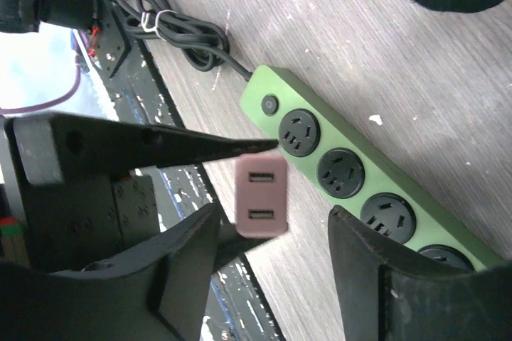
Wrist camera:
Along the gripper's pointing direction, the plug @ (262, 168) lies ahead of the fingertips by 1.5 centimeters.
The left/right displacement of the plug @ (262, 168) relative to the tool tip is 0.5 centimeters to the left.
Ignoring sideways offset, the green socket strip is ahead of the fingertips along the tool axis by 12.1 centimeters.
To be in line with the green socket strip, the fingertips should slide 0.4 centimeters to the right.
